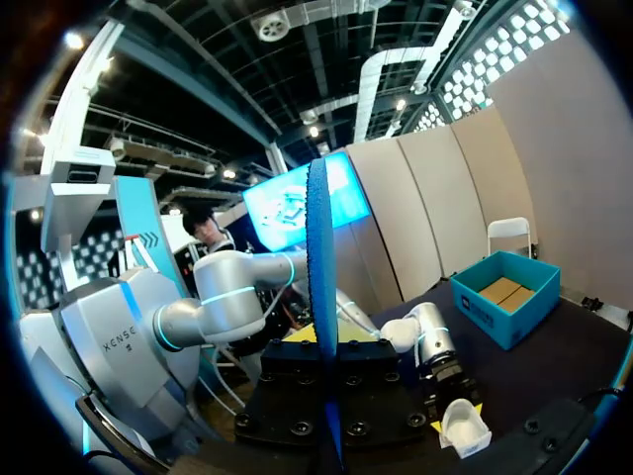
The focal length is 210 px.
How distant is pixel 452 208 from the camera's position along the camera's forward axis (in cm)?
211.0

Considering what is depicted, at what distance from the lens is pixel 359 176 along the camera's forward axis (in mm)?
1886

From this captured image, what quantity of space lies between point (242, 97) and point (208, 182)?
10.050 feet

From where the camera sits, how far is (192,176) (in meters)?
5.09

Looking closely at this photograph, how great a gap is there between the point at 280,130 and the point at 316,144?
157.9 cm

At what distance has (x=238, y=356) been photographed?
3.202 feet

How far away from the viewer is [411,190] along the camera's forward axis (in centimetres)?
207.9

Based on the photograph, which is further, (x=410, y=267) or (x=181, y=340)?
(x=410, y=267)

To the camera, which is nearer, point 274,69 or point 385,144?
point 385,144

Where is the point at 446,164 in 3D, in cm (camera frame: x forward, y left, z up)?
(203.9, -134.9, 91.6)

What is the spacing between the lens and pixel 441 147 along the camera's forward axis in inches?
79.18

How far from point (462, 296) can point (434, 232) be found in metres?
1.70

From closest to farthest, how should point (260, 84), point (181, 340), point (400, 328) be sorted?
1. point (181, 340)
2. point (400, 328)
3. point (260, 84)

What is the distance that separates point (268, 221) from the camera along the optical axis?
185.4 cm

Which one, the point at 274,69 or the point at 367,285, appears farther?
the point at 274,69

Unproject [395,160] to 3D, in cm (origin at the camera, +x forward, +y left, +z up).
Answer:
(201.5, -68.1, 87.5)

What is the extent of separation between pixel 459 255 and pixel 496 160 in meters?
1.22

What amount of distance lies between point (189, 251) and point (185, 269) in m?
0.24

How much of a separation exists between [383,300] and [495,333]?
5.492 feet

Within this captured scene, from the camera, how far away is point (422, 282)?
2.15 m

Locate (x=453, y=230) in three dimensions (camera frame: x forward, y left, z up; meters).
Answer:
(2.144, -1.439, 0.156)

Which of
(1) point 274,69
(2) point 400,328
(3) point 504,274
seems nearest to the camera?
(2) point 400,328

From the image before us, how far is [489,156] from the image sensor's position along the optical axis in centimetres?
165.0
